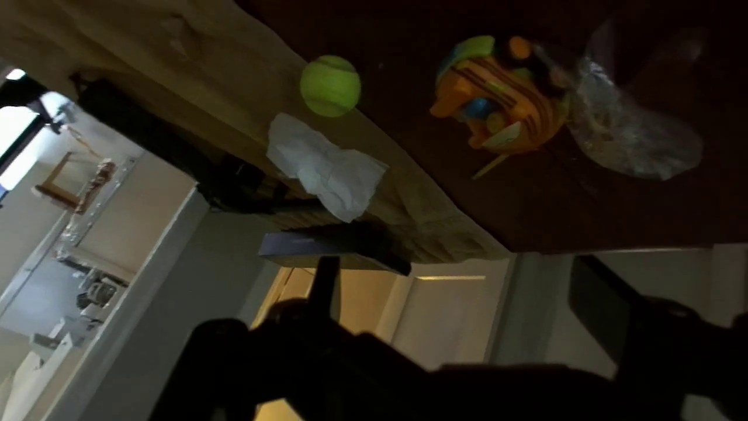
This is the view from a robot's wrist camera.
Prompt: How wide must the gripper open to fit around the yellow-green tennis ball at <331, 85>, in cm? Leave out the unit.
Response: 6.3

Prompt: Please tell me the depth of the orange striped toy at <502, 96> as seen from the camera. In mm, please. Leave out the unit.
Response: 354

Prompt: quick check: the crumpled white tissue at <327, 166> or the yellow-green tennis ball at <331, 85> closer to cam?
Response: yellow-green tennis ball

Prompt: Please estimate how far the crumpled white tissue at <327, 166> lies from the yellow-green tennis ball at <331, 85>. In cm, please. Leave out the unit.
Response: 18.0

